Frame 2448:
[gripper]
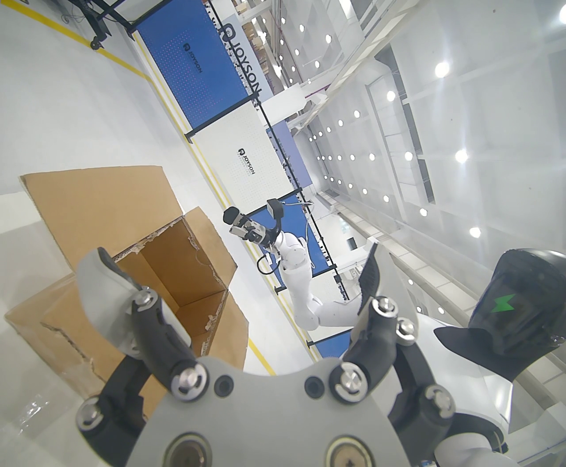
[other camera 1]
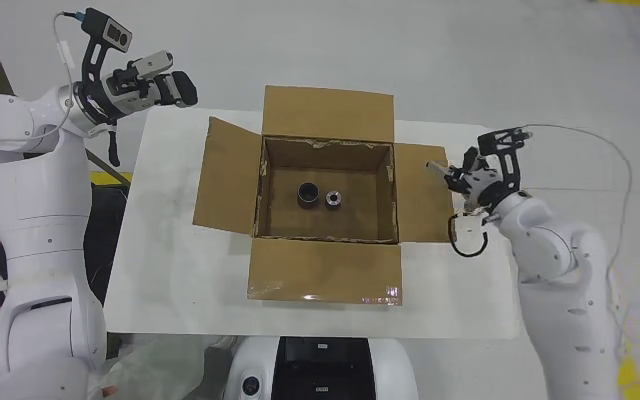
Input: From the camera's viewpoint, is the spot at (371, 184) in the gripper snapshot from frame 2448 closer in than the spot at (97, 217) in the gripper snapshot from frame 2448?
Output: No
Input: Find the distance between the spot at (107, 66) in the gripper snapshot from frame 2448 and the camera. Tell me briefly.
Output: Depth: 1.85 m.
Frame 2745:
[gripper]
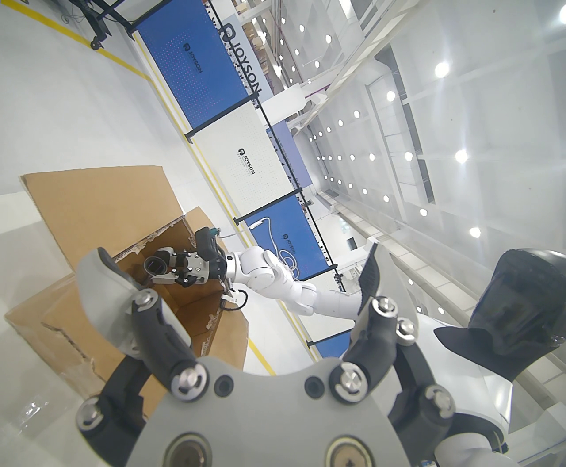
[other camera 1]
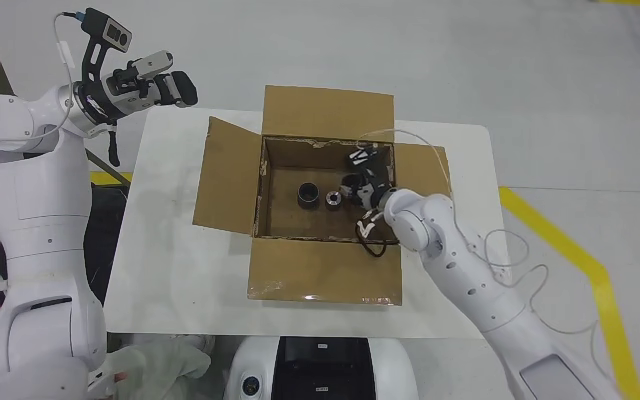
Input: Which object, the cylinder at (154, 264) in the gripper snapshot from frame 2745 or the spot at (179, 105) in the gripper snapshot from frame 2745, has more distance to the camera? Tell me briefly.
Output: It's the spot at (179, 105) in the gripper snapshot from frame 2745.
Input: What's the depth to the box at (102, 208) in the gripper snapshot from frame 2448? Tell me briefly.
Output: Close to 0.28 m.
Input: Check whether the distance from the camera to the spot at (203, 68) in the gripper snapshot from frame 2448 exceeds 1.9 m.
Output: Yes
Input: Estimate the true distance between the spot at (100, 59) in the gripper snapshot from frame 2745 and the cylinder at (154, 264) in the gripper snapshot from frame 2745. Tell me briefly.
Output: My estimate is 2.51 m.
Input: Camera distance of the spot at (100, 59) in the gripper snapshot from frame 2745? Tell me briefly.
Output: Maybe 1.78 m.
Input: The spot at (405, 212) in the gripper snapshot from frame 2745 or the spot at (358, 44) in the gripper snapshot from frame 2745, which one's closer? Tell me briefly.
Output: The spot at (358, 44) in the gripper snapshot from frame 2745.
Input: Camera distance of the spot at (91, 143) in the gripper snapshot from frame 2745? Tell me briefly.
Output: The depth is 1.34 m.
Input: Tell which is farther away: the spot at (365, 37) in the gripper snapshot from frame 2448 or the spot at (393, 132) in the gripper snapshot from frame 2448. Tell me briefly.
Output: The spot at (393, 132) in the gripper snapshot from frame 2448 is farther.
